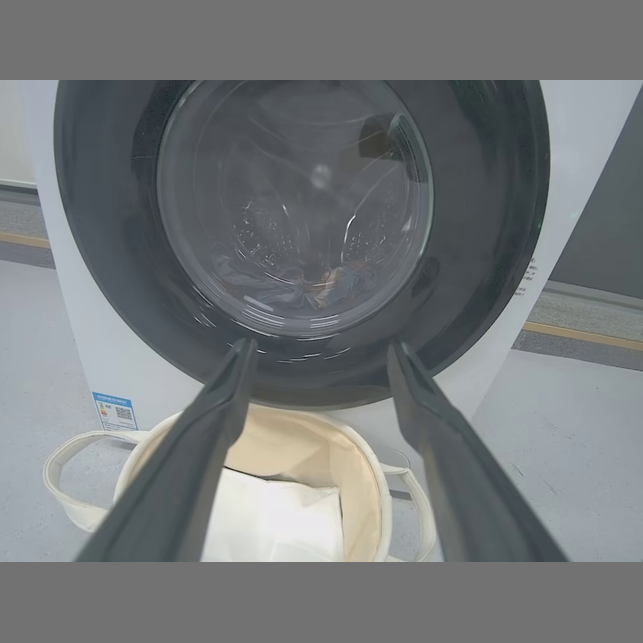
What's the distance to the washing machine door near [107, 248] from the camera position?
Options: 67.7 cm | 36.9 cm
36.9 cm

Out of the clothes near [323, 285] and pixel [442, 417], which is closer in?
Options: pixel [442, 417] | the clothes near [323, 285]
pixel [442, 417]

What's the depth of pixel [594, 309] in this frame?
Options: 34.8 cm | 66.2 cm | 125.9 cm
125.9 cm

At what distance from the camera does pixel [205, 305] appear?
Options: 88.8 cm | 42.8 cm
42.8 cm

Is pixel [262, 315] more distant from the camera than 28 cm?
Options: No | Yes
Yes

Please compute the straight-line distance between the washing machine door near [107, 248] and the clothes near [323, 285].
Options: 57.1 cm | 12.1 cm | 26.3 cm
26.3 cm

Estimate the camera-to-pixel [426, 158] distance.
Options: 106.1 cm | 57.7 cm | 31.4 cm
31.4 cm

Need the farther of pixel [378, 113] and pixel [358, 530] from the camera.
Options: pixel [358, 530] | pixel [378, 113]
pixel [358, 530]

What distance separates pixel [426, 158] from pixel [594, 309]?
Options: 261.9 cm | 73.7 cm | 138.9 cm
138.9 cm

